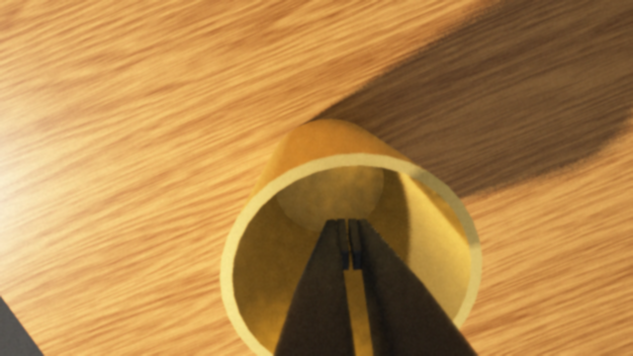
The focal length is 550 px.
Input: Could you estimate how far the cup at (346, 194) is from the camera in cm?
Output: 21.4 centimeters
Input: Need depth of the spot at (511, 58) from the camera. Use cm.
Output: 20.4 centimeters
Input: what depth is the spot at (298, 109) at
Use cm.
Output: 20.5 centimeters
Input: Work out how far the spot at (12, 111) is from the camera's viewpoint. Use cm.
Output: 19.9 centimeters
